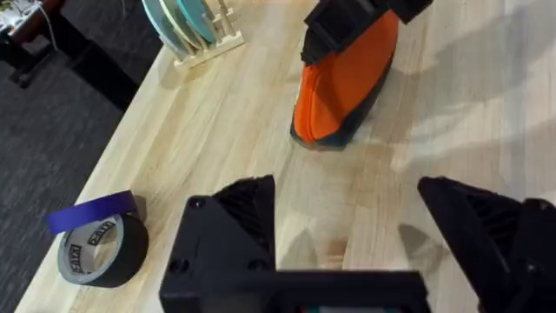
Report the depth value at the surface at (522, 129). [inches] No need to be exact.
Depth: 14 inches.

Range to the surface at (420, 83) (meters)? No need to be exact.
That's 0.41 meters.

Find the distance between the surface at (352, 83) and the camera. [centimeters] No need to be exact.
I'd estimate 36 centimeters.

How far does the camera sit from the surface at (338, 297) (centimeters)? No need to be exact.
The camera is 11 centimeters from the surface at (338, 297).

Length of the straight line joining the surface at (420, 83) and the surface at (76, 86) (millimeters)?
Around 2321 millimeters, point to point.

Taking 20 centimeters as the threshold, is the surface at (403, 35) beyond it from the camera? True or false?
true

